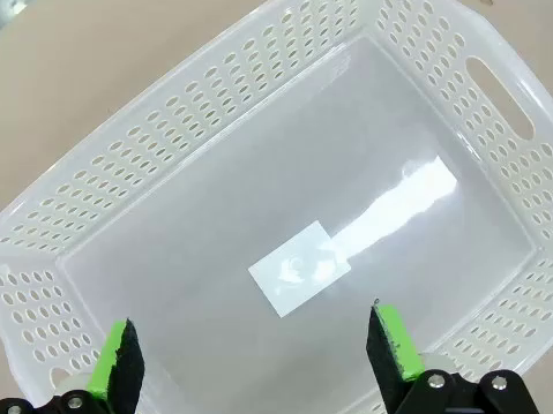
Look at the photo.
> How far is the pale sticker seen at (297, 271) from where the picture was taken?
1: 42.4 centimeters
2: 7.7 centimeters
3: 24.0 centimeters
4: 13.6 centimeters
3
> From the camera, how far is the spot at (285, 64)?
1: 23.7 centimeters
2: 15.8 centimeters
1
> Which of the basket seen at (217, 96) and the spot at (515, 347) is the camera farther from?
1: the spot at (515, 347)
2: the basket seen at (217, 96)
2
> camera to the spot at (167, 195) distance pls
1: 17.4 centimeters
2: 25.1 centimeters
2
